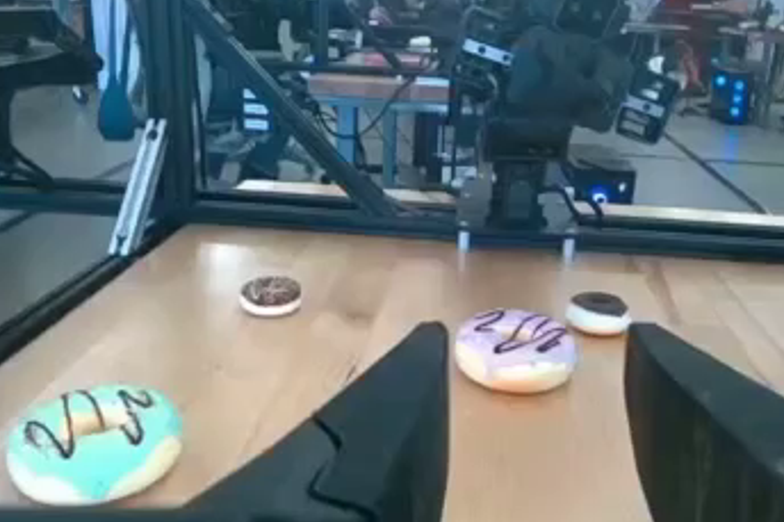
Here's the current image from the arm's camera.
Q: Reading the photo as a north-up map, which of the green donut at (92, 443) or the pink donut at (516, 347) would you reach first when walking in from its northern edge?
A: the pink donut
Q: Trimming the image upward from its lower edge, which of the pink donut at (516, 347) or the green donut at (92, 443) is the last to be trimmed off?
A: the pink donut
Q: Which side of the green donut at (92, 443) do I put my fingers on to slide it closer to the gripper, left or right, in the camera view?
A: left
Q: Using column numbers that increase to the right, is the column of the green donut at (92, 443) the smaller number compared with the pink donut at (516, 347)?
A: yes
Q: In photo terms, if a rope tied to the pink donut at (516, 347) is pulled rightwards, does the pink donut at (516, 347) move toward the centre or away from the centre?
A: away from the centre
